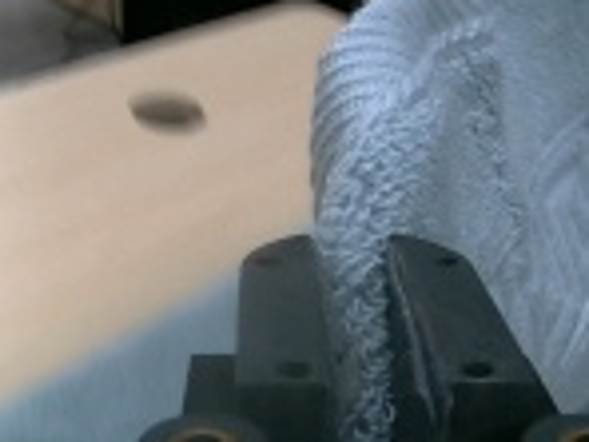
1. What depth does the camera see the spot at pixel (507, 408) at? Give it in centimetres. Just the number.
7.7
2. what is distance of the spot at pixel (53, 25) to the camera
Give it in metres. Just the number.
2.266
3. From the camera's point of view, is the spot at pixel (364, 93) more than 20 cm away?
No
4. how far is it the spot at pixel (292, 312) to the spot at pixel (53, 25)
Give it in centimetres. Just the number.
232.4
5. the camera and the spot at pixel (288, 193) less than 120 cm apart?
Yes
